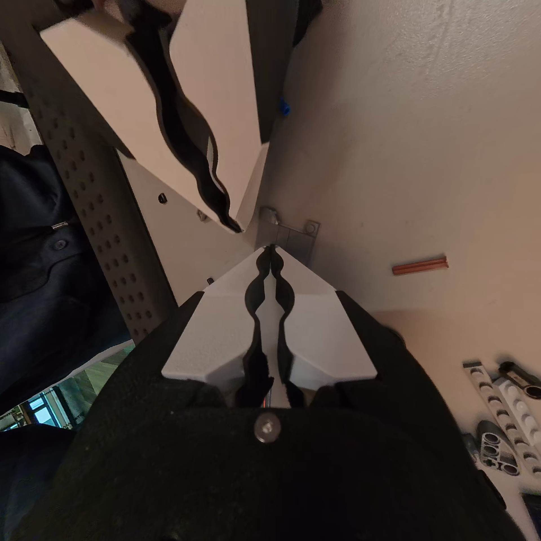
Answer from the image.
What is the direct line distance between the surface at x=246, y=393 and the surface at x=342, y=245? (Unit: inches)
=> ~6.0 inches
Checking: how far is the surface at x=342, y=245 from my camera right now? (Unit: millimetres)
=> ~136 millimetres
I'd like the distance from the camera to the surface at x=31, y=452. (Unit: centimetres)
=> ~25.0 centimetres
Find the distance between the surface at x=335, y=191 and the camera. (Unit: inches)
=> ~5.1 inches
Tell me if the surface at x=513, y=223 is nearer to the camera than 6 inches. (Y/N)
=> Y
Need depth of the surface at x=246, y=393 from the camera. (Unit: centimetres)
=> ~19.8 centimetres
